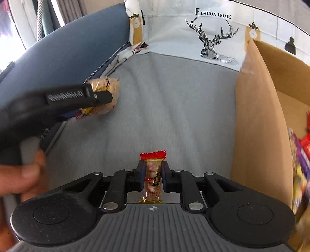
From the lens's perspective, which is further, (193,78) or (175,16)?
(175,16)

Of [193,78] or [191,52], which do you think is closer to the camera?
[193,78]

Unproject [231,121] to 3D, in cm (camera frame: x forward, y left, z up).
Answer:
(23.9, -14.2, 1.6)

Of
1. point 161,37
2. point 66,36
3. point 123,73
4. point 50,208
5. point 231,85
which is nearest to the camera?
point 50,208

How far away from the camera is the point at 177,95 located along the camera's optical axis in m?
0.28

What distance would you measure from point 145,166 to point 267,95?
14.4 centimetres

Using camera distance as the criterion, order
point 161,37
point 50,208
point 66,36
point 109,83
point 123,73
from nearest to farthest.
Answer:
point 50,208 < point 109,83 < point 66,36 < point 123,73 < point 161,37

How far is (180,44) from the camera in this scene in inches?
16.47

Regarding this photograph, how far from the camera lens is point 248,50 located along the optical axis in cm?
19.9

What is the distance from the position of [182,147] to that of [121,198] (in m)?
0.16

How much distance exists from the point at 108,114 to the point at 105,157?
3.53 inches

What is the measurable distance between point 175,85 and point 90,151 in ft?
0.70

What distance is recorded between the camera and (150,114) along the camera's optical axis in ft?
0.84

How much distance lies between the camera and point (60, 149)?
0.23 m

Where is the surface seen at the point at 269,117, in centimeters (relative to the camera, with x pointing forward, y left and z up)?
(10.6, -11.1, 1.2)

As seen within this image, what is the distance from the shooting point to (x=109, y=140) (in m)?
0.23

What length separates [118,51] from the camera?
386 millimetres

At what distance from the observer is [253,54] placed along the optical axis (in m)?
0.17

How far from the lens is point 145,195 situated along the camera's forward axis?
4.59 inches

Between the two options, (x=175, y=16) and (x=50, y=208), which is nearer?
(x=50, y=208)

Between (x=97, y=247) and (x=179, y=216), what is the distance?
34 mm

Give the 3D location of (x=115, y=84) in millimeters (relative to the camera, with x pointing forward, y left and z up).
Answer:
(208, 58, 69)

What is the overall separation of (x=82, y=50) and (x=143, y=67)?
163mm
